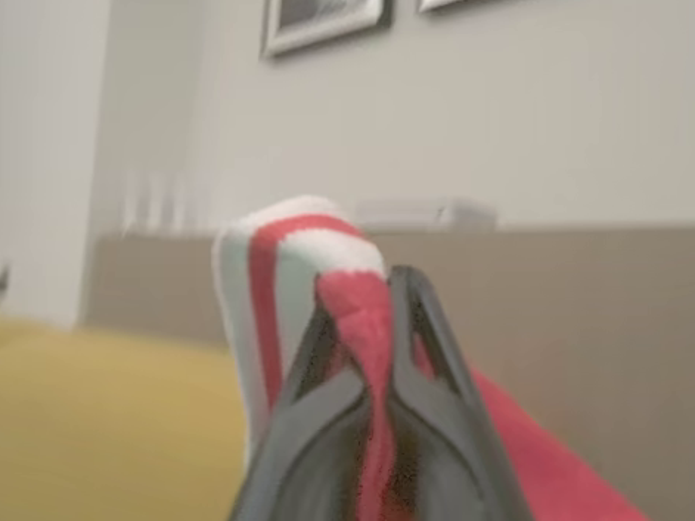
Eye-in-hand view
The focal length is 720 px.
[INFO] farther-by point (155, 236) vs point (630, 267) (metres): 0.78
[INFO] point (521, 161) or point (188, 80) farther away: point (188, 80)
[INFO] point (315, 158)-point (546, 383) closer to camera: point (546, 383)
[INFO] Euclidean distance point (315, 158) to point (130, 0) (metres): 0.71
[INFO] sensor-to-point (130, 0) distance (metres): 1.89
